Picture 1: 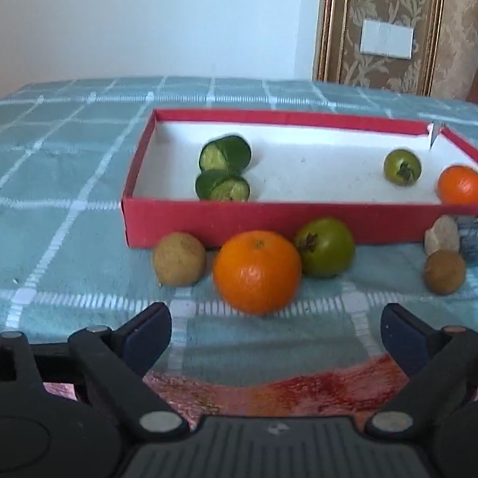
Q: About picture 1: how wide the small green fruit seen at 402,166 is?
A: ~33 millimetres
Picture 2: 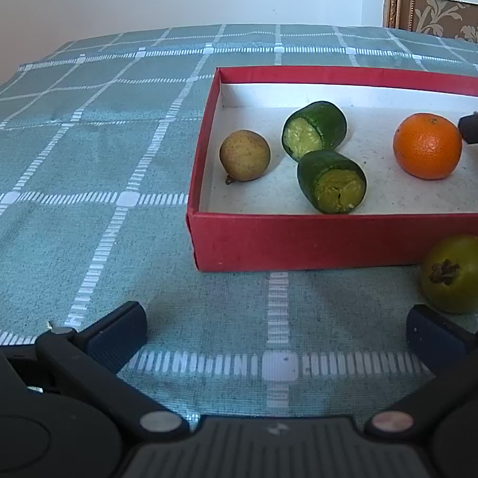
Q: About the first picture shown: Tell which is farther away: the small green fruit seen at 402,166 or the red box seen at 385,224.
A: the small green fruit
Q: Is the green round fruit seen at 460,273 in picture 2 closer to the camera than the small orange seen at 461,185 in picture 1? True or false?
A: true
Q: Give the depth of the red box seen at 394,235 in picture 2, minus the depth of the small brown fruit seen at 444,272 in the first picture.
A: -48 millimetres
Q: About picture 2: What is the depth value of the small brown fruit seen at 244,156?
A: ~209 millimetres
